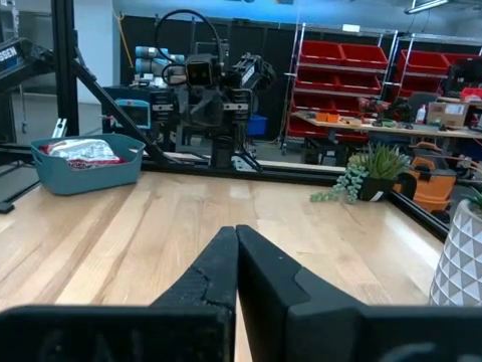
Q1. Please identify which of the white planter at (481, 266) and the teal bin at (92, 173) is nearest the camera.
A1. It looks like the white planter is nearer.

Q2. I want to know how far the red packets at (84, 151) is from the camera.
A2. Roughly 61.6 cm.

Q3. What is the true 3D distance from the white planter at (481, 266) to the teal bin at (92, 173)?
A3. Best guess: 55.8 cm.

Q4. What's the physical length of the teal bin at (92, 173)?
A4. 19.4 cm, roughly.

